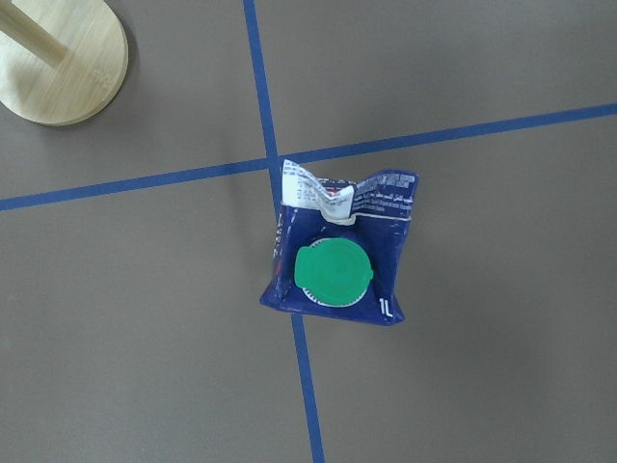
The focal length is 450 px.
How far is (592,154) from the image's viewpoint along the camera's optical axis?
0.397m

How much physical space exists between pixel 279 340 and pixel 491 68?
309 millimetres

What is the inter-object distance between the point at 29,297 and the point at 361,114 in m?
0.339

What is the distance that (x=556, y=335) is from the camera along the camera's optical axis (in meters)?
0.393

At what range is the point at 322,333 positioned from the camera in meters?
0.396

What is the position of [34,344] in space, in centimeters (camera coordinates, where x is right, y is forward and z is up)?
(-24.5, 39.9, -9.9)

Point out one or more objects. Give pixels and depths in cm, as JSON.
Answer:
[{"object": "milk", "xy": [339, 259], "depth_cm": 20.4}]

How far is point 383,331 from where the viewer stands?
0.395 metres

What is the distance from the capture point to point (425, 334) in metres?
0.395

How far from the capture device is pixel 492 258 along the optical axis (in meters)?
0.396

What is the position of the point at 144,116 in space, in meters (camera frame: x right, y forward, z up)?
(-0.149, 0.404, 0.106)

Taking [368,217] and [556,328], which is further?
[556,328]

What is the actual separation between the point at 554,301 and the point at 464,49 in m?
0.238

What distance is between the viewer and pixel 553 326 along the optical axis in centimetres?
39.3

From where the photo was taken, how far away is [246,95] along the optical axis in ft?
1.325

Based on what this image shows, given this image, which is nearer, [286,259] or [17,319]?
[286,259]

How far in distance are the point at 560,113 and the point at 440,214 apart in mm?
141
